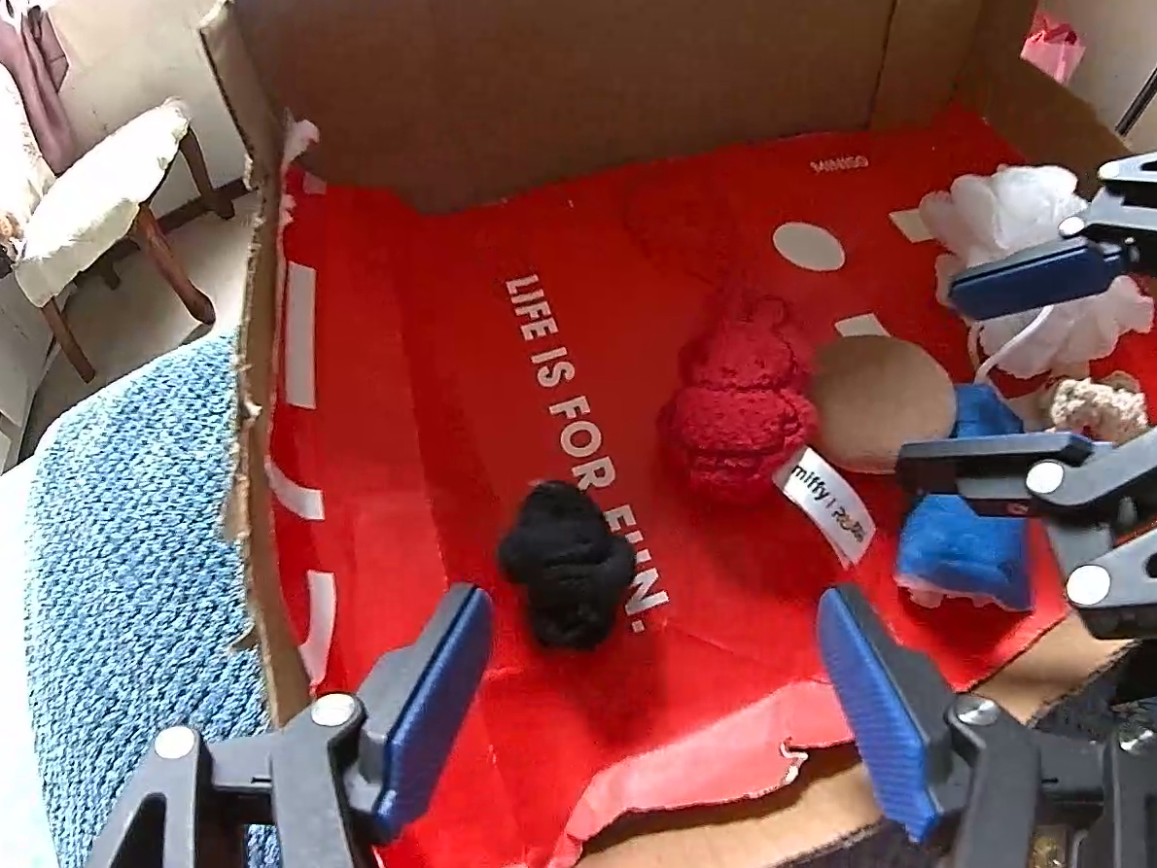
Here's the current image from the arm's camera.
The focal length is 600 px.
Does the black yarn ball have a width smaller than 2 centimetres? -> No.
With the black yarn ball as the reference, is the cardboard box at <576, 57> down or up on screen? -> up
